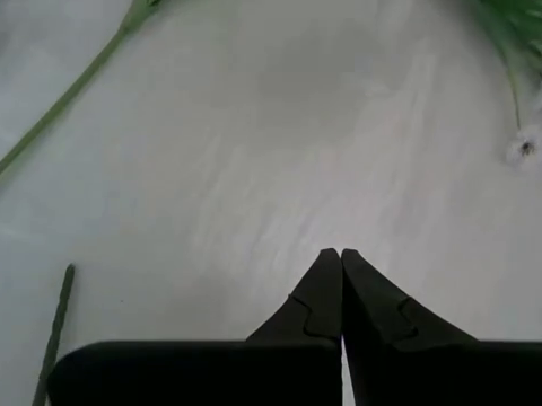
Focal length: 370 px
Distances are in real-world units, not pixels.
Q: Say how far the point at (518, 73) is from the point at (444, 25). Tell me briefly.
A: approx 7.3 centimeters
Q: What is the distance between the camera and the point at (444, 25)? Tell me briefly.
A: Its depth is about 28.3 centimeters.
Q: Estimate the distance between the camera and the point at (351, 187). Tell me briefly.
A: That's 24.0 centimeters.
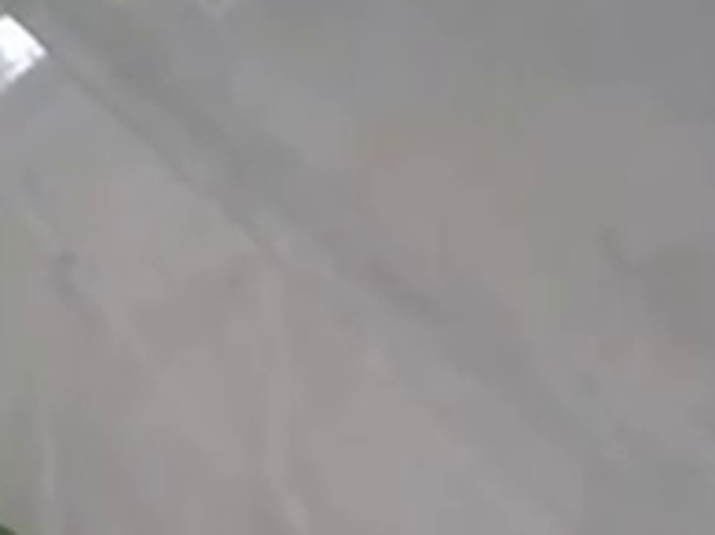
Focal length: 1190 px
Q: Say how far the point at (676, 60) is from the point at (295, 196). Tell me briefly.
A: approx 7.6 centimeters
Q: What is the distance between the camera and the point at (23, 221)? Tell me briefly.
A: Its depth is about 25.6 centimeters.
Q: Estimate the distance between the camera and the point at (159, 375). Tell me briefly.
A: That's 21.4 centimeters.
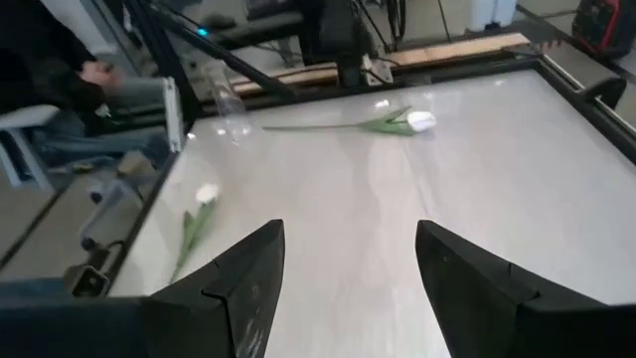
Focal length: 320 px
Q: Say how far the point at (608, 78) is from the point at (594, 226). Tell me briefly.
A: approx 30.0 centimeters
Q: What is the distance between the camera and the point at (608, 78)? Tell me briefly.
A: Its depth is about 51.4 centimeters.
Q: Estimate the distance between the camera and the point at (465, 28). Tell me briefly.
A: That's 284.8 centimeters.
